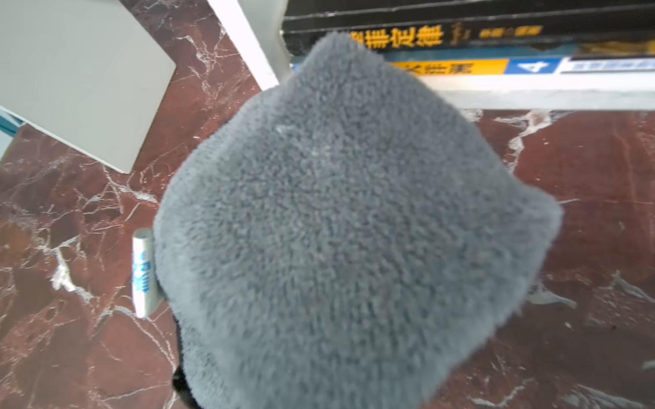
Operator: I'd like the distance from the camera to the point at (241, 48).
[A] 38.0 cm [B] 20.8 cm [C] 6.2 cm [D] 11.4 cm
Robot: D
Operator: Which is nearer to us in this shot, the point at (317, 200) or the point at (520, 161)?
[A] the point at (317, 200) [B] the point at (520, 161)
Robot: A
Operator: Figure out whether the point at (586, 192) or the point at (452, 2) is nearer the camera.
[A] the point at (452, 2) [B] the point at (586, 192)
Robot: A
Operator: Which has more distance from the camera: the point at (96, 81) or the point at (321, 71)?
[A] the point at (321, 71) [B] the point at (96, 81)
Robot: B
